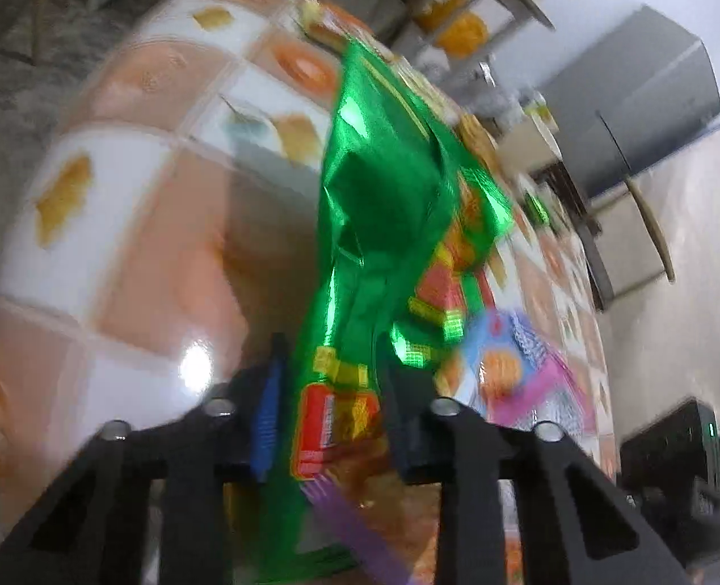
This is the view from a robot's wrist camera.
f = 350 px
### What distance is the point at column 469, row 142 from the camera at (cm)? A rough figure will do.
38 centimeters

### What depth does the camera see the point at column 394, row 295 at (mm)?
122 millimeters

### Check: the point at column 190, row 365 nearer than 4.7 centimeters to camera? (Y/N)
N

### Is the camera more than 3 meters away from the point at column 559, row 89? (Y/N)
N

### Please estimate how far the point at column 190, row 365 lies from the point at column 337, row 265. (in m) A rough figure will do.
0.06 meters

